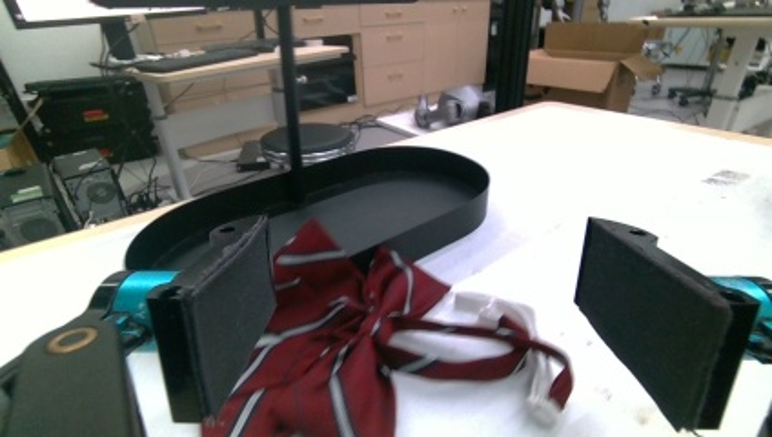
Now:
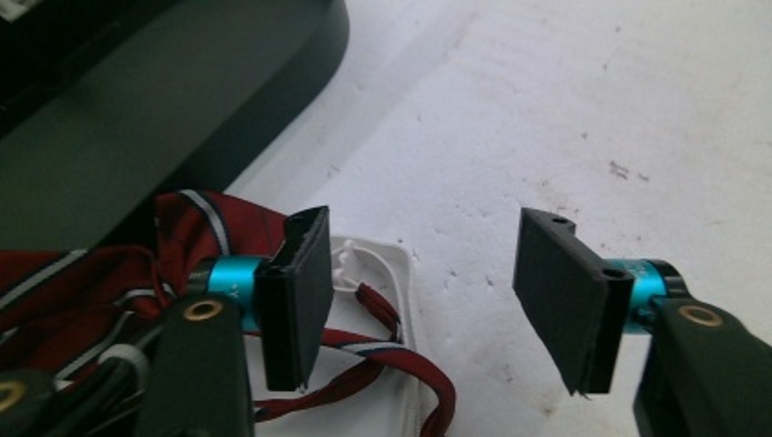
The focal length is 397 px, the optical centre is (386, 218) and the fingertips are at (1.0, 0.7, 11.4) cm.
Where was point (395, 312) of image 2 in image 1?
[527, 328]
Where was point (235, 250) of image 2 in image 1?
[414, 294]
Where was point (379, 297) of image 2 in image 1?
[516, 321]
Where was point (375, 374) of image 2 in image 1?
[515, 363]
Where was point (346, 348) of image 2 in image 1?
[498, 333]
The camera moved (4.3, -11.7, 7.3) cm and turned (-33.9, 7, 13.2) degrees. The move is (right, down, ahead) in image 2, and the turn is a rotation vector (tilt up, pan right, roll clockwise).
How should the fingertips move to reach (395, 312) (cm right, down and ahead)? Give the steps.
Same point in image 1: (527, 328)
Lens distortion: small
With the camera's turn undone = (527, 328) rotated by (33.9, -7, -13.2) degrees = (471, 58)
Disparity in y = 58 - 312 = -254 px
Pixels from centre = 58 - 218 = -160 px
Depth = (focal length * move down - pixels from centre * move ahead) / disparity = (397 * (-11.7) - (-160) * 7.3) / (-254) = (-4644.9 - (-1168)) / (-254) = -3476.9 / (-254) = 13.7 cm
Right of the camera = (x - centre x) * depth / focal length = (395 - 386) * 13.7 / 397 = 0.3 cm
Down from the camera = (y - centre y) * depth / focal length = (312 - 218) * 13.7 / 397 = 3.2 cm
Offset = (right, down, depth) - fingertips = (0.3, 3.2, 13.7) - (1.0, 0.7, 11.4) = (-0.7, 2.5, 2.3) cm
Between the fingers? no
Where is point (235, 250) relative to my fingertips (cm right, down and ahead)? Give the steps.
Same point in image 1: (414, 294)
Lens distortion: small
With the camera's turn undone = (414, 294) rotated by (33.9, -7, -13.2) degrees = (353, 48)
Disparity in y = 48 - 250 = -202 px
Pixels from centre = 48 - 218 = -170 px
Depth = (focal length * move down - pixels from centre * move ahead) / disparity = (397 * (-11.7) - (-170) * 7.3) / (-202) = (-4644.9 - (-1241)) / (-202) = -3403.9 / (-202) = 16.9 cm
Right of the camera = (x - centre x) * depth / focal length = (235 - 386) * 16.9 / 397 = -6.4 cm
Down from the camera = (y - centre y) * depth / focal length = (250 - 218) * 16.9 / 397 = 1.4 cm
Offset = (right, down, depth) - fingertips = (-6.4, 1.4, 16.9) - (1.0, 0.7, 11.4) = (-7.4, 0.7, 5.5) cm
Between the fingers? no
